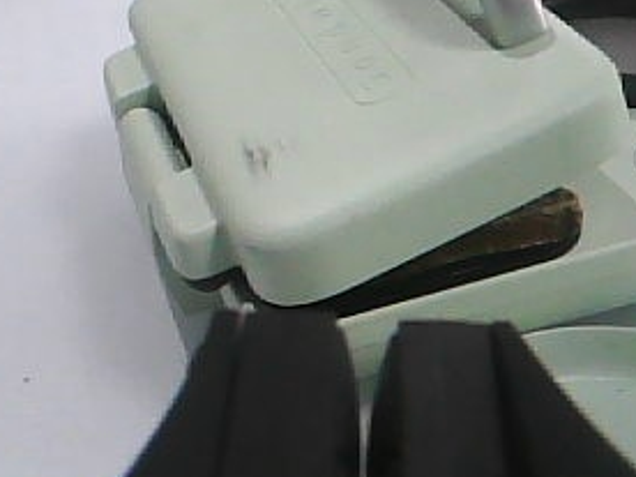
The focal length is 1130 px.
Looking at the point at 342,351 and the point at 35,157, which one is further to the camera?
the point at 35,157

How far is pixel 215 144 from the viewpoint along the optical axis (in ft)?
1.509

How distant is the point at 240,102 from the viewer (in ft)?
1.563

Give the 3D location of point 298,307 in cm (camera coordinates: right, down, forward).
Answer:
(-0.7, 2.6, 42.8)

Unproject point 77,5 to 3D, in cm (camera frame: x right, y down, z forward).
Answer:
(-17.7, -17.2, 83.1)

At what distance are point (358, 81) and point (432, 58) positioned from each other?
32mm

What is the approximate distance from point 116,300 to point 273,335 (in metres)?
0.444

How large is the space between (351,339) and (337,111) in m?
0.091

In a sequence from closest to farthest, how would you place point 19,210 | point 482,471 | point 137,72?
point 482,471
point 137,72
point 19,210

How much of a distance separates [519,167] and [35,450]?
222 millimetres

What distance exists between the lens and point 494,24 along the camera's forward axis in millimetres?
444

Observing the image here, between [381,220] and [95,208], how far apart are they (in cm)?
24.4

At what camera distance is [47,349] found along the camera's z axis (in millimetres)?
518

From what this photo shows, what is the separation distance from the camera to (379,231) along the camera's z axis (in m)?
0.411

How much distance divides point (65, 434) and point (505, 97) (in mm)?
222

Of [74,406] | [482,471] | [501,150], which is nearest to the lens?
[482,471]

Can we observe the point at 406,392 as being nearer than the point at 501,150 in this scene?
Yes

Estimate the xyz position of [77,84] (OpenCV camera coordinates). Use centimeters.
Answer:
(-15.5, -10.0, 73.2)

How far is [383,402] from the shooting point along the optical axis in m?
0.108

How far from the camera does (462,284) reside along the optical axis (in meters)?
0.441

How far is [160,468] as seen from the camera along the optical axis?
8.9 cm

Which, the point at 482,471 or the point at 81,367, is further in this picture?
the point at 81,367

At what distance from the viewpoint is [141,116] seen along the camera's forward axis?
0.527m
